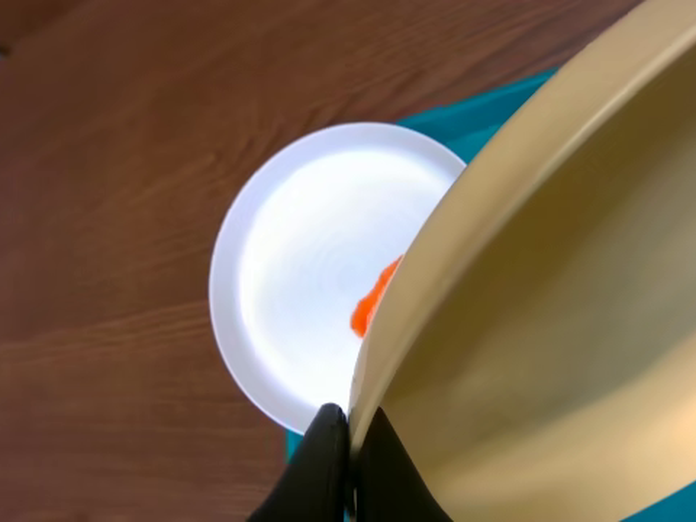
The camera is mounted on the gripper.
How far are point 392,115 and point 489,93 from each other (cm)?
Best guess: 6.8 centimeters.

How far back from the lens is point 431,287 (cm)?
It's 6.7 centimeters away.

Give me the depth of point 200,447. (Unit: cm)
Approximately 34.7 centimeters.

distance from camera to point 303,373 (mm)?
Maybe 300 millimeters.

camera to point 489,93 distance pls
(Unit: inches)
It's roughly 10.7 inches from the lens.

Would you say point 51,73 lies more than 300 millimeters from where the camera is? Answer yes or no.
yes

